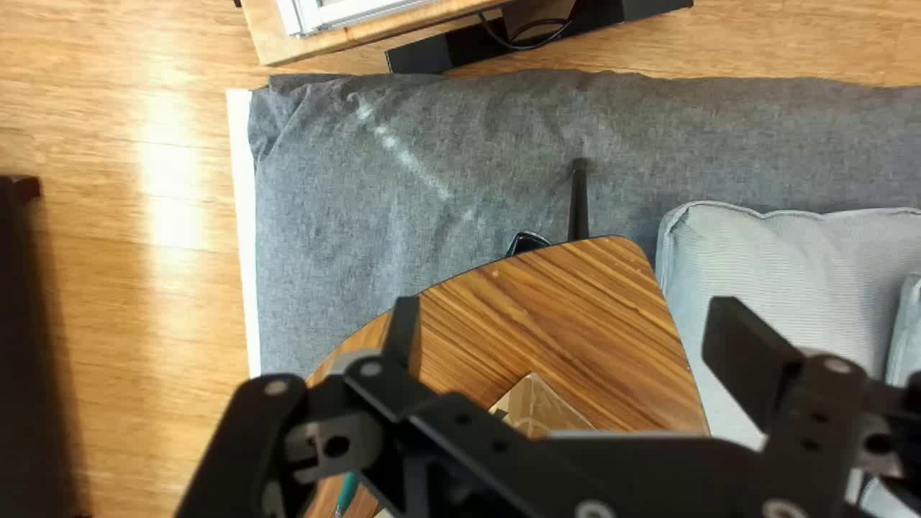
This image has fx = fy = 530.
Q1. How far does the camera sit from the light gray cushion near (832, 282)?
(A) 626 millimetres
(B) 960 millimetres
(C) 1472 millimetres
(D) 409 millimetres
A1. (A)

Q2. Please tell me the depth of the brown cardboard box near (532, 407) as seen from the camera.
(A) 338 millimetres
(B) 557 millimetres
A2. (A)

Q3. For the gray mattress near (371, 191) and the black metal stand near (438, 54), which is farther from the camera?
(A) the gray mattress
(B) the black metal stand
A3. (B)

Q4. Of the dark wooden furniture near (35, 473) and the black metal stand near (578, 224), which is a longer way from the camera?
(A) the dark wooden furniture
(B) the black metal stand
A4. (A)

